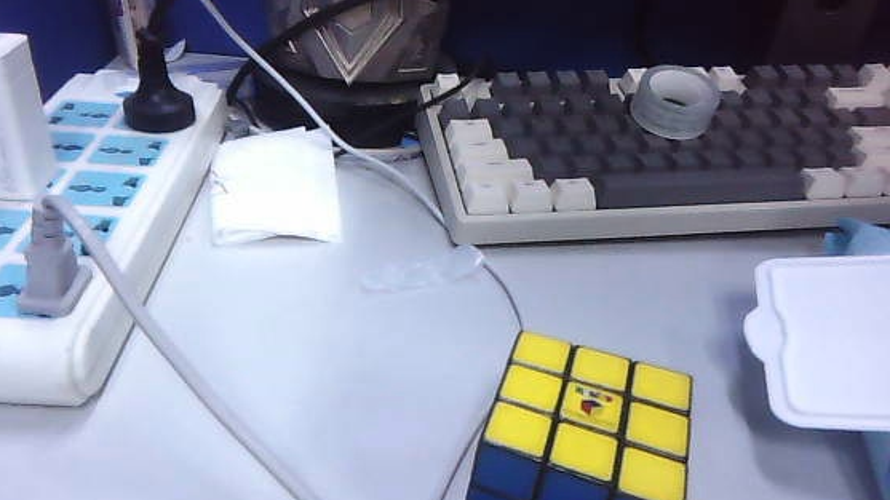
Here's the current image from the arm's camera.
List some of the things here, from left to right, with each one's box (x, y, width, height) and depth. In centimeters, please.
1. gray power plug: [18, 203, 75, 115], 28.4 cm
2. black power plug: [123, 29, 72, 104], 41.1 cm
3. mechanical keyboard: [417, 64, 473, 180], 40.6 cm
4. clear tape roll: [631, 65, 90, 76], 41.5 cm
5. white plastic lid: [745, 256, 145, 175], 28.9 cm

